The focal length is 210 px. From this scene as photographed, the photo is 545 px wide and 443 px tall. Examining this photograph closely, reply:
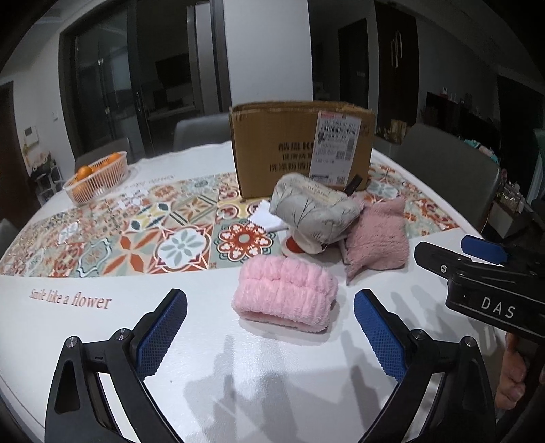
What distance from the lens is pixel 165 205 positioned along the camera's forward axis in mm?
376

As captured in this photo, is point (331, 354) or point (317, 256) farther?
point (317, 256)

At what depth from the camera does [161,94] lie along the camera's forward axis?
2.755 m

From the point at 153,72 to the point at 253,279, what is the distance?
410.7cm

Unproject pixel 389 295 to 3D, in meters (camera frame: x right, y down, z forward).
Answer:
(0.131, 0.070, 0.196)

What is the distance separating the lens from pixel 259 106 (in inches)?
15.04

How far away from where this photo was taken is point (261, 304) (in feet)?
0.526

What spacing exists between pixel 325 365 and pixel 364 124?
33.6 cm

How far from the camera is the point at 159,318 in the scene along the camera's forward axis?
79 millimetres

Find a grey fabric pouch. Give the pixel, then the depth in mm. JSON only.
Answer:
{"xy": [314, 211], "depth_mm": 193}

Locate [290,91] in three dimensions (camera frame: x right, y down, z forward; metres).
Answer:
(0.145, -1.010, 1.266)

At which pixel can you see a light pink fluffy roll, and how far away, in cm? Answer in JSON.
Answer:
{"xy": [285, 292], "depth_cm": 16.1}

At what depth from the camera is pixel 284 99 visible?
1302mm

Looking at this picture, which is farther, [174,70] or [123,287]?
[174,70]

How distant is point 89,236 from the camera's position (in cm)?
31.5

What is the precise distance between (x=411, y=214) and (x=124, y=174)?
0.777 m

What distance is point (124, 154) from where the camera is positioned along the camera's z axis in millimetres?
524

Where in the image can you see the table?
(40, 332)

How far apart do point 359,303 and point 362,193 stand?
0.312 m

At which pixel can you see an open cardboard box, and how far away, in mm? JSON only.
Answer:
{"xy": [300, 146], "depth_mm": 306}

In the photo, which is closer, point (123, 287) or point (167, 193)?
point (123, 287)
